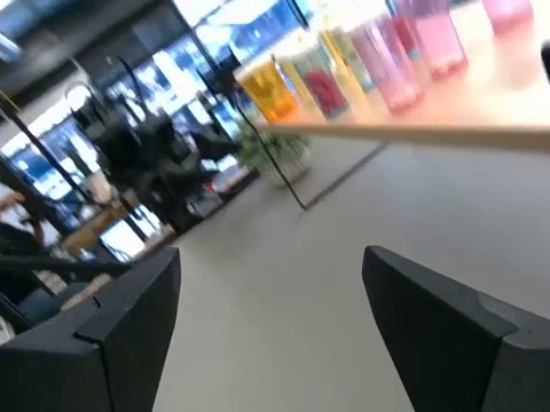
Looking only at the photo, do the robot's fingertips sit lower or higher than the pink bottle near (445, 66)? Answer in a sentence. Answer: The robot's fingertips are lower in the photo.
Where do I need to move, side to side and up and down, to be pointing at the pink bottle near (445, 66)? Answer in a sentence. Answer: You point straight at the pink bottle near (445, 66) after moving 113 mm to the right and 54 mm up.
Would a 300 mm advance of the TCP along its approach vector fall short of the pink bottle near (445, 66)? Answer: nope
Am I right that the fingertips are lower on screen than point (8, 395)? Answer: Nope.
